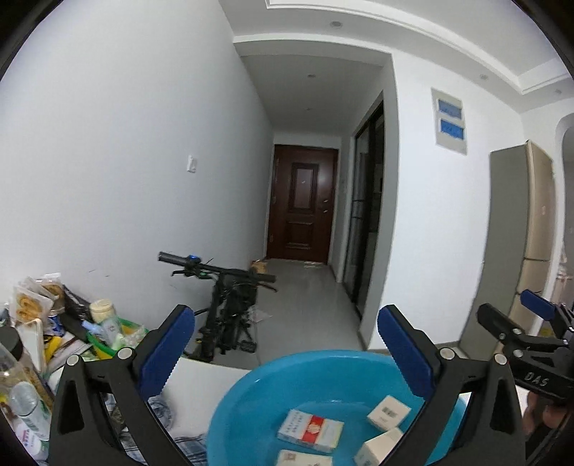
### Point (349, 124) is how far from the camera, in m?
2.949m

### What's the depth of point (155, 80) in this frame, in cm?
60.7cm

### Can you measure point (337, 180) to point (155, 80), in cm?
354.5cm

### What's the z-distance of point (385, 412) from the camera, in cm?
23.7cm

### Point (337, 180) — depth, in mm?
3806mm

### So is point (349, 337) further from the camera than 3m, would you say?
No

